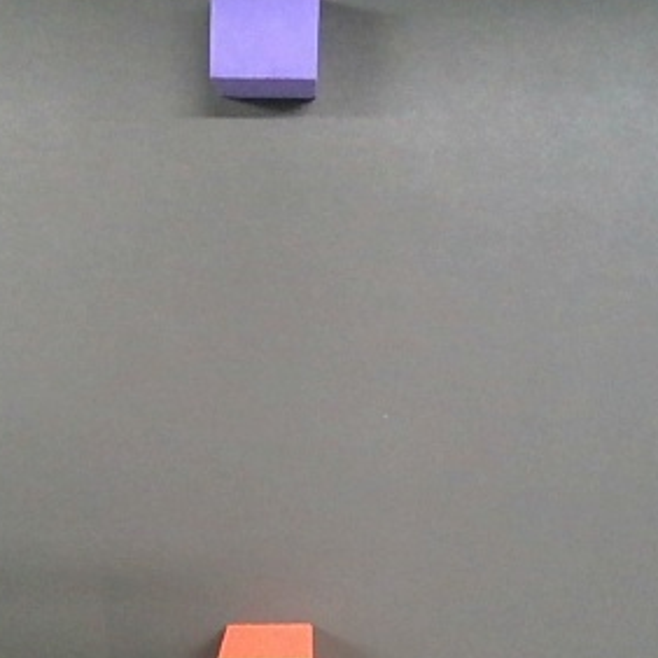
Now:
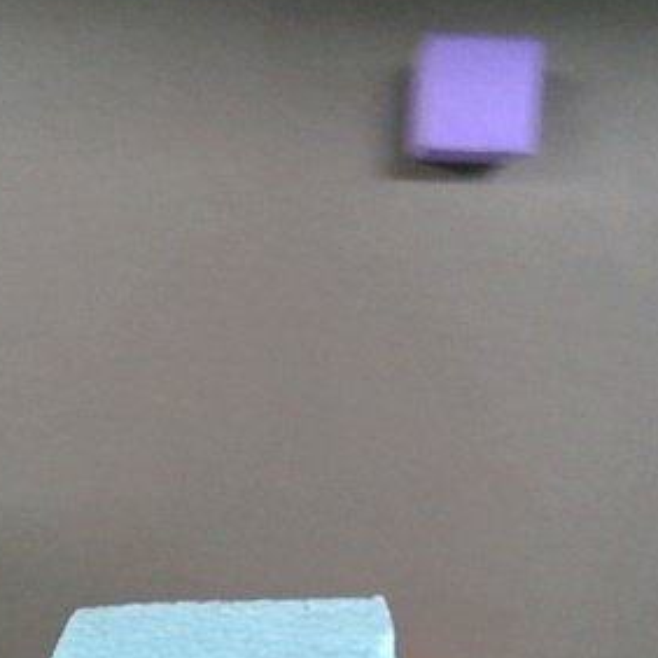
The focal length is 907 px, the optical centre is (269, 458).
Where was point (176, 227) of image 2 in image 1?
out of view
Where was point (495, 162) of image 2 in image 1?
[298, 94]
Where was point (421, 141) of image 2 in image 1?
[213, 73]
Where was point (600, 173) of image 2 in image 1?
[410, 105]
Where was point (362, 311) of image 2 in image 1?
[181, 249]
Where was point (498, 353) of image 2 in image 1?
[317, 288]
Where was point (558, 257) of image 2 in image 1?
[372, 191]
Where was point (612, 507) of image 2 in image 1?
[441, 442]
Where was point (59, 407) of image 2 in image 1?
out of view
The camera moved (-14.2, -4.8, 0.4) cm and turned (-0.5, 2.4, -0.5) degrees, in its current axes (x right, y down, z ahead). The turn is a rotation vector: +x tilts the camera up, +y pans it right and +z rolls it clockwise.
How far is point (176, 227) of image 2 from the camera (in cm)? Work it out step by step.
Same point in image 1: out of view, so can't triangulate
Depth by eye: about 57.9 cm
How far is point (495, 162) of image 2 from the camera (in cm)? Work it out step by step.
Same point in image 1: (298, 94)
Lens distortion: small
With the camera's turn undone = (298, 94) rotated by (0.5, -2.4, 0.5) degrees = (263, 85)
Disparity in x = 263 - 495 = -232 px
Pixels from centre = 263 - 269 = -6 px
Depth = (focal length * move right - pixels from centre * move ahead) / disparity = (907 * (-14.2) - (-6) * 0.4) / (-232) = (-12879.4 - (-2.4)) / (-232) = -12877 / (-232) = 55.5 cm
